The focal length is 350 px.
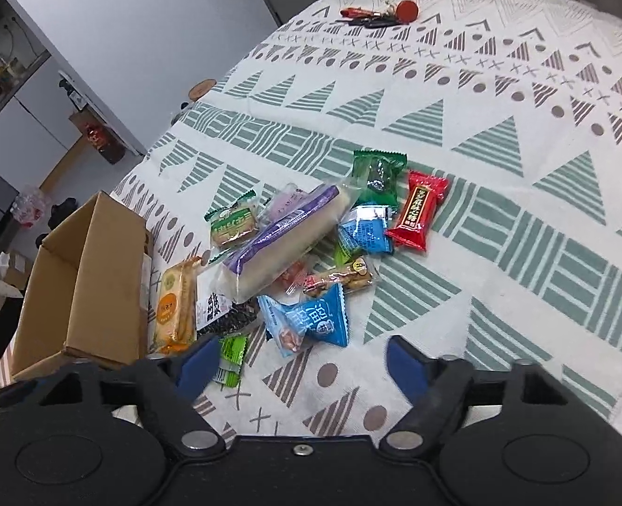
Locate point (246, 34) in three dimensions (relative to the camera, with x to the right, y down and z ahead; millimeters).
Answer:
(-311, -1070, 1450)

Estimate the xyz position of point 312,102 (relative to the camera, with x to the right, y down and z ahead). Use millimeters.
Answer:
(3, -198, 430)

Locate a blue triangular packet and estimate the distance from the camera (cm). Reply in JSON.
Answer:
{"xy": [316, 321], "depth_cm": 22.9}

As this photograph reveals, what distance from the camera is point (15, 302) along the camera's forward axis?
3.148ft

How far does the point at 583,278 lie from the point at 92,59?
1569mm

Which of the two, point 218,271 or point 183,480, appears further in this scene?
point 218,271

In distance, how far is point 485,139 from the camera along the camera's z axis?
28.4 cm

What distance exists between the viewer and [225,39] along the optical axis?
1397 mm

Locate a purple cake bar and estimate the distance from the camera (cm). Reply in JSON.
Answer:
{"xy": [283, 246], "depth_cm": 26.2}

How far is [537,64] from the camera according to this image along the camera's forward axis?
1.000ft

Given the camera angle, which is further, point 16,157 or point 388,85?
point 16,157

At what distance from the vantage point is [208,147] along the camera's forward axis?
0.479 metres

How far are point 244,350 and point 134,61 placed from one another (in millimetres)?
1428

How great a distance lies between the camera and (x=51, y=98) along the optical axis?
177.1cm

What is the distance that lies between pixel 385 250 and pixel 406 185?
7.5cm

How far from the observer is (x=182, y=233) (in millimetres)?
392

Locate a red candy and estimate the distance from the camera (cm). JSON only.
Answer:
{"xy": [418, 212], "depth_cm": 25.7}

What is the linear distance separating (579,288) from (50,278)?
577 mm

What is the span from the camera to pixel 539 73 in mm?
297

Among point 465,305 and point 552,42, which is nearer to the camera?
point 465,305
